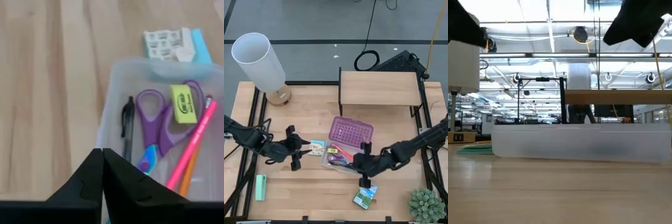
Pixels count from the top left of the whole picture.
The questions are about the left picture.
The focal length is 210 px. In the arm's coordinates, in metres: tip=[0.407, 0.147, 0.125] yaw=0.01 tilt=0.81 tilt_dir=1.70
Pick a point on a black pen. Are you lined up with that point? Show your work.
Black pen: pixel (128, 129)
Where the gripper would land if lowered vertically: (106, 190)
Error right in the picture ~ 0.029 m
Error up in the picture ~ 0.066 m
Picture right, in the arm's axes = (cos(yaw), sin(yaw)) = (cos(0.01), sin(0.01)) = (1.000, 0.010)
Picture up, in the arm's axes = (-sin(yaw), cos(yaw)) = (-0.010, 1.000)
Move = error right * picture right + error up * picture up = 0.029 * (1.000, 0.010) + 0.066 * (-0.010, 1.000) = (0.028, 0.066) m
Target = tip + move = (0.407, 0.147) + (0.028, 0.066) = (0.435, 0.213) m
Length of the move = sqrt(0.028**2 + 0.066**2) = 0.072 m
Lined up (within 0.02 m)? 0.072 >= 0.02, so no
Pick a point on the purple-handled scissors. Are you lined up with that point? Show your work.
Purple-handled scissors: pixel (157, 125)
Where the gripper would land if lowered vertically: (106, 190)
Error right in the picture ~ 0.061 m
Error up in the picture ~ 0.067 m
Picture right, in the arm's axes = (cos(yaw), sin(yaw)) = (cos(0.01), sin(0.01)) = (1.000, 0.010)
Picture up, in the arm's axes = (-sin(yaw), cos(yaw)) = (-0.010, 1.000)
Move = error right * picture right + error up * picture up = 0.061 * (1.000, 0.010) + 0.067 * (-0.010, 1.000) = (0.060, 0.068) m
Target = tip + move = (0.407, 0.147) + (0.060, 0.068) = (0.467, 0.215) m
Length of the move = sqrt(0.060**2 + 0.068**2) = 0.091 m
Lined up (within 0.02 m)? 0.091 >= 0.02, so no
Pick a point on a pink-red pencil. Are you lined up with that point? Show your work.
Pink-red pencil: pixel (191, 149)
Where the gripper would land if lowered vertically: (106, 190)
Error right in the picture ~ 0.090 m
Error up in the picture ~ 0.038 m
Picture right, in the arm's axes = (cos(yaw), sin(yaw)) = (cos(0.01), sin(0.01)) = (1.000, 0.010)
Picture up, in the arm's axes = (-sin(yaw), cos(yaw)) = (-0.010, 1.000)
Move = error right * picture right + error up * picture up = 0.090 * (1.000, 0.010) + 0.038 * (-0.010, 1.000) = (0.090, 0.039) m
Target = tip + move = (0.407, 0.147) + (0.090, 0.039) = (0.497, 0.186) m
Length of the move = sqrt(0.090**2 + 0.039**2) = 0.098 m
Lined up (within 0.02 m)? 0.098 >= 0.02, so no
